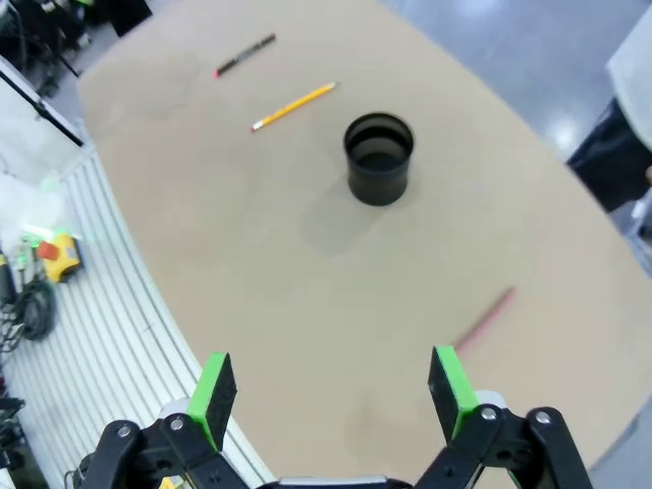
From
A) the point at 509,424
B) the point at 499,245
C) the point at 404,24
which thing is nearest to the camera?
the point at 509,424

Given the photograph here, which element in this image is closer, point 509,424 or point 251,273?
point 509,424

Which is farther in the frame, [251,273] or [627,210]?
[627,210]

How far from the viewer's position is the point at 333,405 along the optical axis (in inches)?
17.29

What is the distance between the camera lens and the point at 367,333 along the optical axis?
45.6 centimetres

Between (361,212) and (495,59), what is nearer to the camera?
(361,212)

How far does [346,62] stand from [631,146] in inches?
27.13

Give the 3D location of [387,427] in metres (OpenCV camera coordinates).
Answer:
(0.074, 0.213, 0.424)

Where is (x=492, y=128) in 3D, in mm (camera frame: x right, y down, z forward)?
(250, -193, 503)

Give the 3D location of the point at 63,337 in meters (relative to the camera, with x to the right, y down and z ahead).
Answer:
(-0.576, 0.178, 0.649)

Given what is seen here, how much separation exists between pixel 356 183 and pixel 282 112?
190mm

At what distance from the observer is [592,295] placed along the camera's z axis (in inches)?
16.76

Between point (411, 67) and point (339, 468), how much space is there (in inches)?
23.83

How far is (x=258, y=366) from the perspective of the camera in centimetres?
46.2

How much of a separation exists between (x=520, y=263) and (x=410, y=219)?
0.163 m

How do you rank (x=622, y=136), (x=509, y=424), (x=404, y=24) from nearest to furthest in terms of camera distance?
(x=509, y=424), (x=404, y=24), (x=622, y=136)

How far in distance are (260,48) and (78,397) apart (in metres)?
0.785

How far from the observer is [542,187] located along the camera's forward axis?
47.1cm

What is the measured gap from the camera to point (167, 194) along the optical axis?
1.780 feet

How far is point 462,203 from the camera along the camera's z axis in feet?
1.580

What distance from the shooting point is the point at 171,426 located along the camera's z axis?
0.095 metres

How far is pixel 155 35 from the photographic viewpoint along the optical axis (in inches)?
25.80

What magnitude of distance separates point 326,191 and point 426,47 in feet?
1.058
